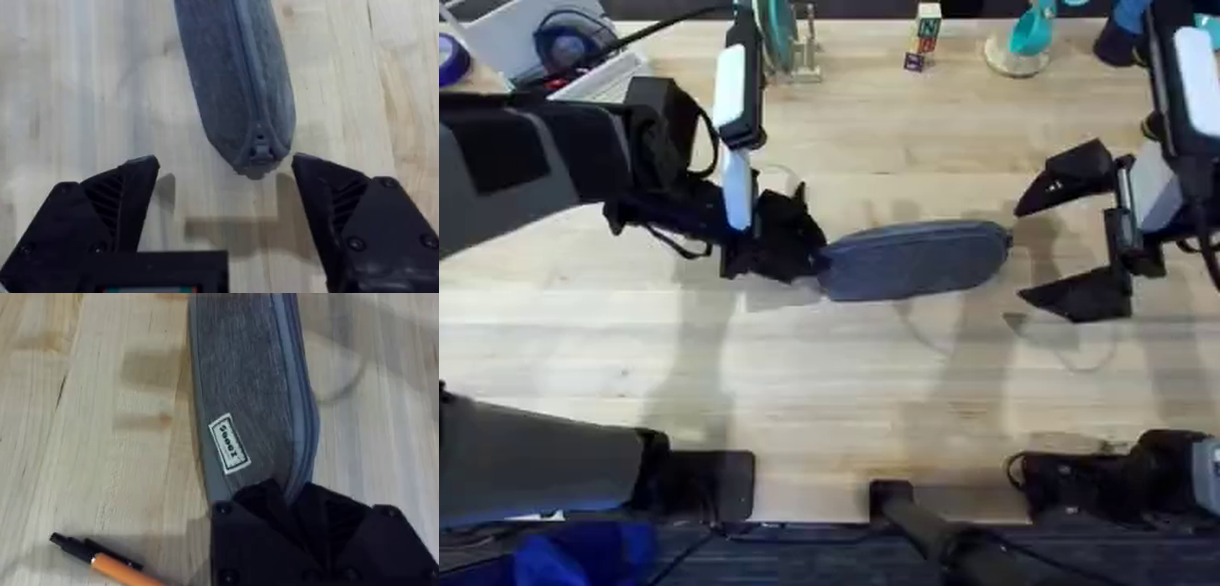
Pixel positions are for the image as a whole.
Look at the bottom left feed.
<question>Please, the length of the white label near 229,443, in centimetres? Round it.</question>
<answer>4</answer>
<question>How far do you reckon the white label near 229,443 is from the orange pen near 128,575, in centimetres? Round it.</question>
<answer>11</answer>
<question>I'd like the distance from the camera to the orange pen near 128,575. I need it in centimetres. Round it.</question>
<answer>22</answer>
